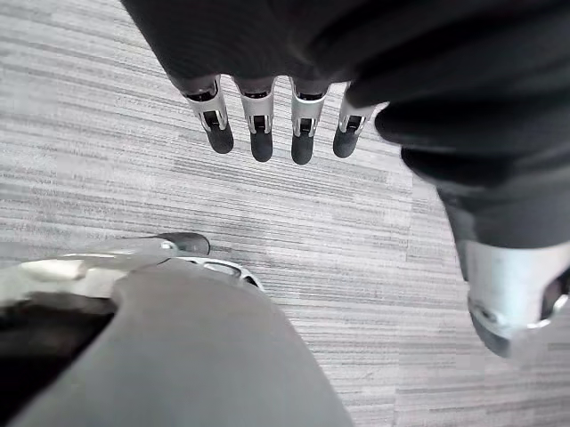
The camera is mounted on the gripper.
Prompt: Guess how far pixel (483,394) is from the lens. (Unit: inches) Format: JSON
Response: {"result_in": 32.3}

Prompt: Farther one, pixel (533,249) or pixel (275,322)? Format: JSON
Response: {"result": "pixel (275,322)"}

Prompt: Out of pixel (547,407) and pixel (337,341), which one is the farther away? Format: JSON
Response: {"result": "pixel (547,407)"}

